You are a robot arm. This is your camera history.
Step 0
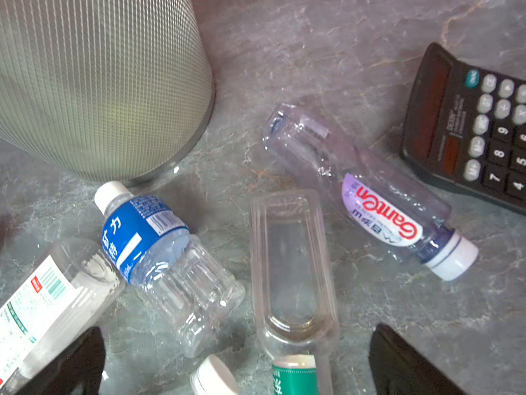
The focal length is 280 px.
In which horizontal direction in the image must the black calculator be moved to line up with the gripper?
Left.
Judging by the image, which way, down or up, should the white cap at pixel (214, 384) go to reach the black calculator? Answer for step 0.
Up.
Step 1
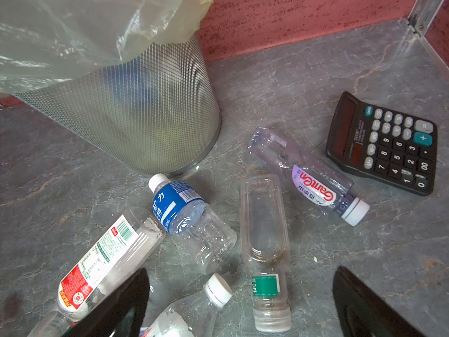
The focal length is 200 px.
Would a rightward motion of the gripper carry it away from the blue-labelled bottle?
Yes.
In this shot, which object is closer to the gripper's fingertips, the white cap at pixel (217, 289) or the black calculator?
The white cap.
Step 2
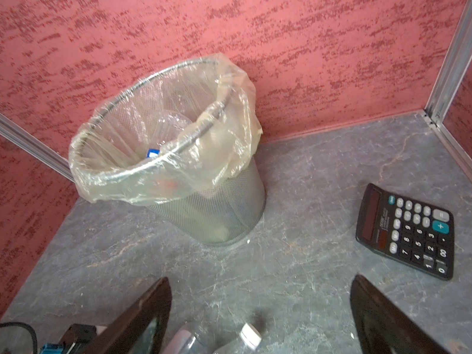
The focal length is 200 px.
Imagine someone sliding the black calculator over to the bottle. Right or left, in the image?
Left.
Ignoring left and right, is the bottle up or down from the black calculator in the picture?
Down.
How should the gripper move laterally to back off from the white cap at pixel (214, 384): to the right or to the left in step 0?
Right.
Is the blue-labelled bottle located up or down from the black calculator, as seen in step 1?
Down.
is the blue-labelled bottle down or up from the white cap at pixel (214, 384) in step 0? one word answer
Up.
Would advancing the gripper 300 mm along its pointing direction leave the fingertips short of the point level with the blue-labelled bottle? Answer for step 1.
No.
